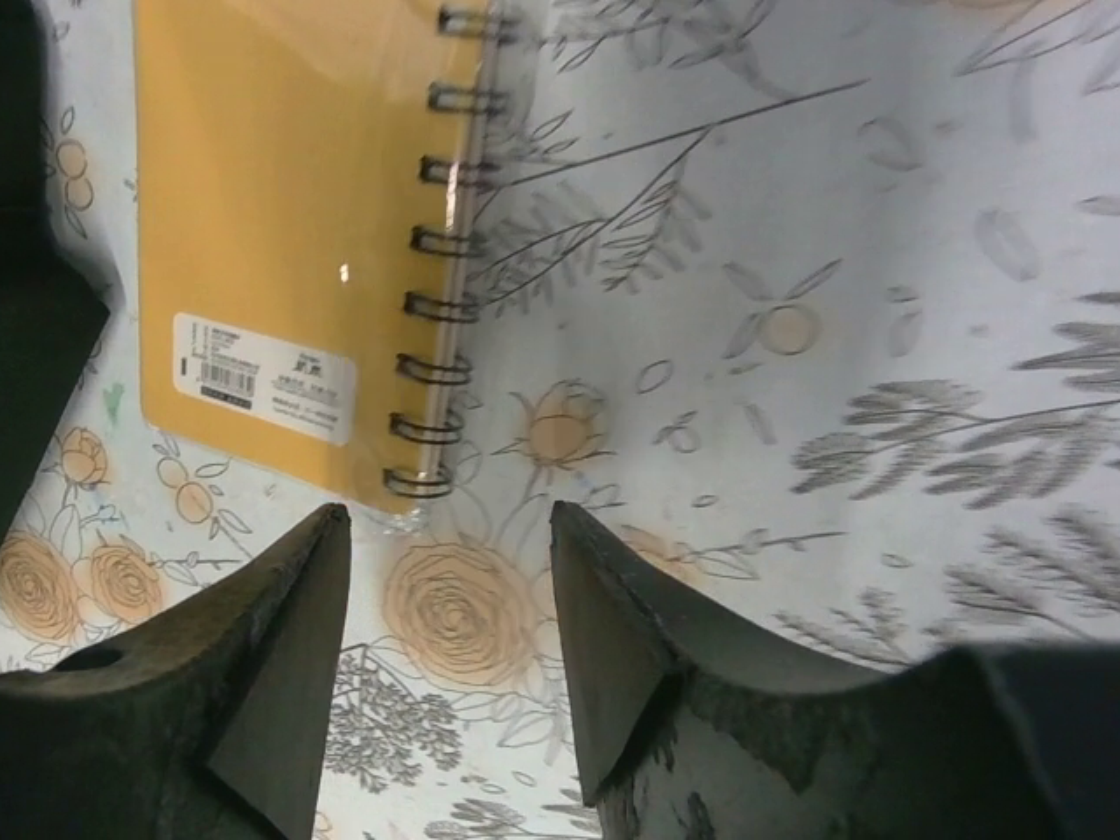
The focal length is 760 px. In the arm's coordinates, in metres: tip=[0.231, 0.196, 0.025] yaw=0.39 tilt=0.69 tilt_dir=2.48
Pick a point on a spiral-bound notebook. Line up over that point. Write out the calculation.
Spiral-bound notebook: pixel (314, 104)
Where the gripper would land: (488, 483)
Offset right in the image ≈ -0.032 m
Offset up in the image ≈ 0.079 m
Image right, in the arm's axes = (cos(yaw), sin(yaw)) = (cos(0.39), sin(0.39)) = (0.925, 0.380)
Image up, in the arm's axes = (-sin(yaw), cos(yaw)) = (-0.380, 0.925)
Move = offset right × image right + offset up × image up = -0.032 × (0.925, 0.380) + 0.079 × (-0.380, 0.925) = (-0.060, 0.061) m
Goal = tip + move = (0.231, 0.196) + (-0.060, 0.061) = (0.171, 0.257) m
Length of the move = √((-0.060)² + 0.061²) = 0.086 m
Lined up before moving (within 0.02 m)? 0.086 ≥ 0.02, so no
